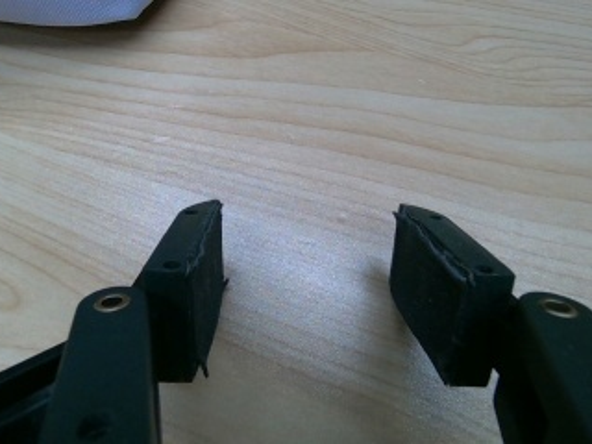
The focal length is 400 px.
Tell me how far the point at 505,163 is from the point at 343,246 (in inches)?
2.50

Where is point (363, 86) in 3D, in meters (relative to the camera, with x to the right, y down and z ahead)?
(0.025, -0.050, 0.149)

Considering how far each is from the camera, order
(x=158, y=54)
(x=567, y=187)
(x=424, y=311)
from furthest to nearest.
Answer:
1. (x=158, y=54)
2. (x=567, y=187)
3. (x=424, y=311)

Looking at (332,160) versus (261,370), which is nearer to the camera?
(261,370)

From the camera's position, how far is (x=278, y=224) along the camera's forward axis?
0.386 feet

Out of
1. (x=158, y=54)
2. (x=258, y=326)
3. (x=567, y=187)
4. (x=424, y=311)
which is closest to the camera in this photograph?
(x=424, y=311)

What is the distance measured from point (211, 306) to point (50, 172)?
8.0 cm

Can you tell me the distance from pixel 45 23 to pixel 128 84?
0.040m

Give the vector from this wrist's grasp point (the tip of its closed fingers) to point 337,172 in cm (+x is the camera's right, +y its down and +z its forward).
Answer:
(1.0, -2.2, 1.6)

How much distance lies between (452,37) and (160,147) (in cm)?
12.4

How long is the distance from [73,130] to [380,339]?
117mm

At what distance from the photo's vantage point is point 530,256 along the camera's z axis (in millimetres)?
117

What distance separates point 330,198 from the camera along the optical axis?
12.3 cm

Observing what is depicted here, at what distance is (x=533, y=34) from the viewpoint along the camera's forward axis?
0.556 ft

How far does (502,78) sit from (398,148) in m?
0.057

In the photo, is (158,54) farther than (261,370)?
Yes

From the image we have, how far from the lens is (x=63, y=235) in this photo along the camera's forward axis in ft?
0.367

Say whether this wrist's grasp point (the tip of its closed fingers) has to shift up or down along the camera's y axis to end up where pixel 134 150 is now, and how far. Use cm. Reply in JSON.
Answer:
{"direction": "up", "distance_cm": 3.0}

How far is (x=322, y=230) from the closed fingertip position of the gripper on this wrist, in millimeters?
8

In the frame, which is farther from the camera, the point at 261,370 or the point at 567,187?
the point at 567,187

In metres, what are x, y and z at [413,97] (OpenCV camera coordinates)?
(0.042, -0.045, 0.147)

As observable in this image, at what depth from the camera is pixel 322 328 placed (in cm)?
10.4

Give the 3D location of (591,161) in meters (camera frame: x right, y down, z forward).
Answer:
(0.097, -0.020, 0.136)

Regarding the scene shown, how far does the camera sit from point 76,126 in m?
0.132

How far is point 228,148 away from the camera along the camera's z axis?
0.429ft

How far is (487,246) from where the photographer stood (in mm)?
119

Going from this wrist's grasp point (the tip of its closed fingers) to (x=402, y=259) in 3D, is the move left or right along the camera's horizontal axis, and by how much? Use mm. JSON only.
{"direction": "right", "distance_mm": 21}
